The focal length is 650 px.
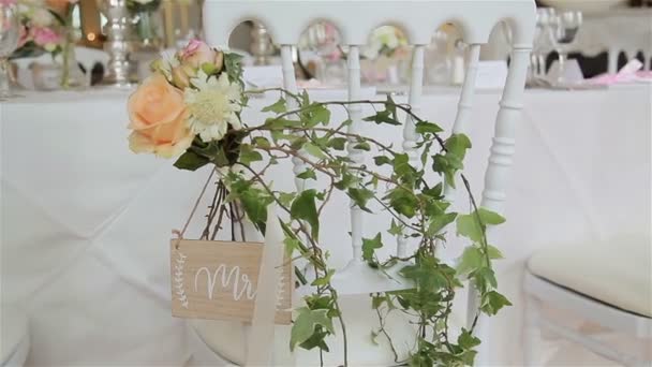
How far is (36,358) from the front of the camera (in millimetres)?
979

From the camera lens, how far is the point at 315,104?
61 centimetres

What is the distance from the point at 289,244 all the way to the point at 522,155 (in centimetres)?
65

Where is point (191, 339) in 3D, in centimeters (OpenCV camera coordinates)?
(-21, 25, 103)

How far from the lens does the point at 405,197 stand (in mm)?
625

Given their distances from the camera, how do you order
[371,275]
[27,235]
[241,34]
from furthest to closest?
[241,34] > [27,235] > [371,275]

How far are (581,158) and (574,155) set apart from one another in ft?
0.06

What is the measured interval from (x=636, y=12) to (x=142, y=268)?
9.88 feet

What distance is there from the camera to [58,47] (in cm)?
156

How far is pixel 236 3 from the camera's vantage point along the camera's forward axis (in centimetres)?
67

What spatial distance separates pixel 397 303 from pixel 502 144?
0.24m

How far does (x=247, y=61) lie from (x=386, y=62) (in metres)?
0.45

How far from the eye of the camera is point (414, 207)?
629 mm

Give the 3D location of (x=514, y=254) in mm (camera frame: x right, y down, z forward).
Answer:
(329, 125, 1136)

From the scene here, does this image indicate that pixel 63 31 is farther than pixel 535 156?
Yes

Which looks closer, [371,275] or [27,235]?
[371,275]

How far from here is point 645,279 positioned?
1.01 m

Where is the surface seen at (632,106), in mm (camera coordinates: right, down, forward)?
(539, -135, 1144)

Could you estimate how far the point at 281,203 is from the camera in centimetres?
60

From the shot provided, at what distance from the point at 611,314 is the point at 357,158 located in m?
0.57

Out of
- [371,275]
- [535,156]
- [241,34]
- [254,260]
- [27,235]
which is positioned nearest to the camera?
[254,260]

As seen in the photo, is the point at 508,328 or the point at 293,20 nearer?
the point at 293,20

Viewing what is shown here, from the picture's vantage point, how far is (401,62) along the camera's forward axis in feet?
7.22
